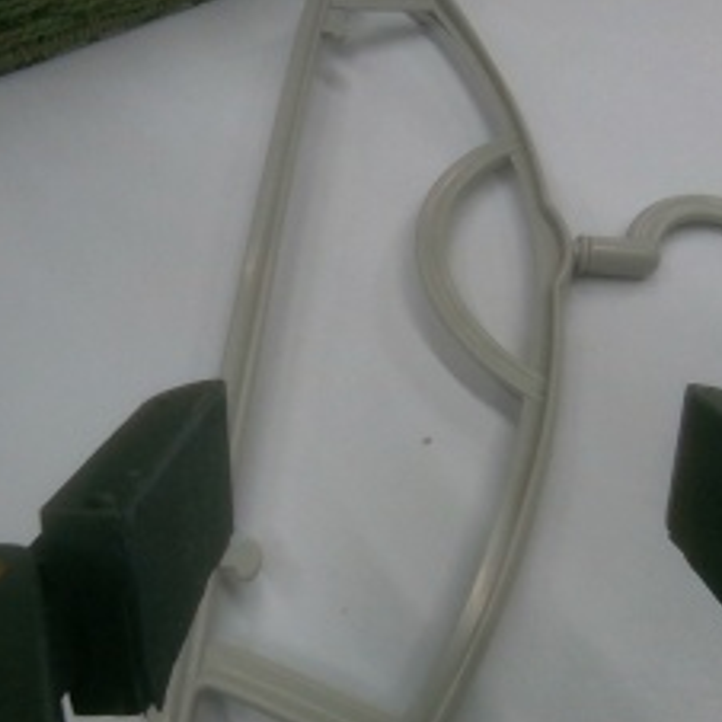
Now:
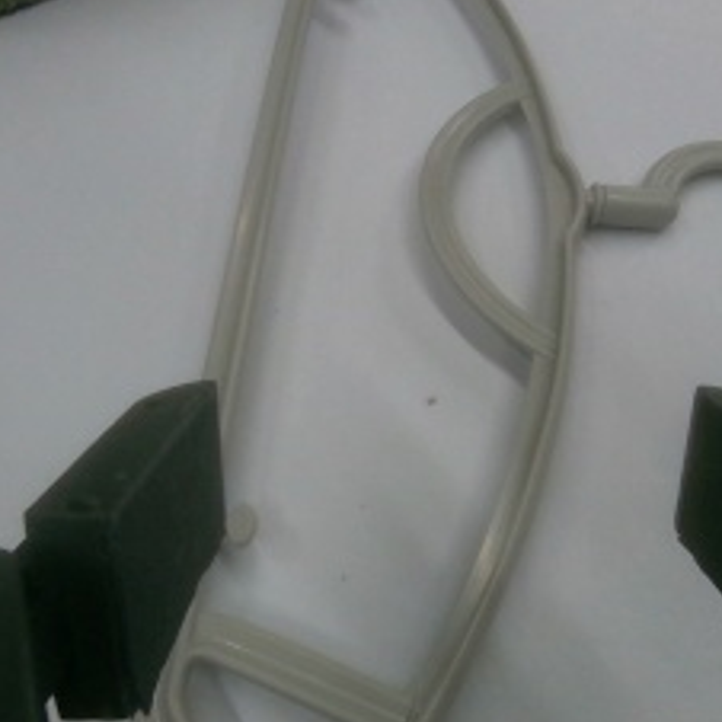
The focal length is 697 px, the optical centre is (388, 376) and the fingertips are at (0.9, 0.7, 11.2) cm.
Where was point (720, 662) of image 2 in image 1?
[702, 691]
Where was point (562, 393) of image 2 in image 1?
[552, 431]
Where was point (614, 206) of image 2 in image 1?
[599, 256]
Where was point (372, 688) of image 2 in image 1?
[372, 716]
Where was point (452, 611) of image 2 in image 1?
[448, 641]
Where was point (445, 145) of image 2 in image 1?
[440, 196]
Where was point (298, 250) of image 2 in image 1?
[301, 295]
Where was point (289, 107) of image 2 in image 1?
[291, 158]
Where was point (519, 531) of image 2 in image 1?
[512, 562]
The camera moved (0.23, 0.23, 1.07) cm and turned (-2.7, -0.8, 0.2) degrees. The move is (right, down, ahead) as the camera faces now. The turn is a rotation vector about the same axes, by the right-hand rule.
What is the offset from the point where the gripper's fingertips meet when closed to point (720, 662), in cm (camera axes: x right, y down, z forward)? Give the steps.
In image 1: (702, 691)
Lens distortion: small
With the camera's turn undone = (702, 691) rotated by (2.7, 0.8, -0.2) degrees = (708, 653)
Parallax in x = 708 - 720 = -12 px
Pixels from centre = 708 - 388 = 320 px
Depth = (focal length × move right - pixels from centre × move ahead) / parallax = (697 × 0.23 - 320 × 1.07) / (-12) = (160.31 - 342.4) / (-12) = -182.09 / (-12) = 15.2 cm
Right of the camera = (x - centre x) × depth / focal length = (720 - 388) × 15.2 / 697 = 7.2 cm
Down from the camera = (y - centre y) × depth / focal length = (662 - 376) × 15.2 / 697 = 6.2 cm
Offset = (right, down, depth) - fingertips = (7.2, 6.2, 15.2) - (0.9, 0.7, 11.2) = (6.3, 5.5, 4.0) cm
Would the fingertips close on that exact spot? no
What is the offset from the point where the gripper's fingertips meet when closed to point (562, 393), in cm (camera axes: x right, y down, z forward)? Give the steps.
In image 1: (552, 431)
Lens distortion: small
With the camera's turn undone = (552, 431) rotated by (2.7, 0.8, -0.2) degrees = (562, 398)
Parallax in y = 398 - 393 = 5 px, too small to triangulate
Depth by eye ≈ 18.8 cm
Right of the camera = (x - centre x) × depth / focal length = (562 - 388) × 18.8 / 697 = 4.7 cm
Down from the camera = (y - centre y) × depth / focal length = (393 - 376) × 18.8 / 697 = 0.5 cm
Offset = (right, down, depth) - fingertips = (4.7, 0.5, 18.8) - (0.9, 0.7, 11.2) = (3.8, -0.2, 7.6) cm
Would the fingertips close on that exact spot? no
